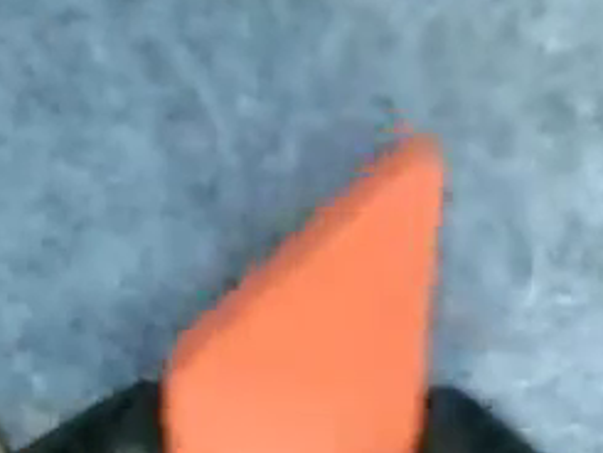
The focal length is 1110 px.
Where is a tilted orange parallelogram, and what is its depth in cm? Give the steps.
Pixel: (303, 363)
Endpoints: (161, 417), (416, 440)
Apparent size = √((416 − 161)² + (440 − 417)²) = 256 px
Real size ≈ 2.5 cm
Distance from the camera = focal length × real size ÷ apparent size = 1110 × 2.5 ÷ 256 = 10.8 cm
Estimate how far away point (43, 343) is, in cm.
11.6
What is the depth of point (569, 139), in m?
0.104
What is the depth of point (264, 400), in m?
0.105
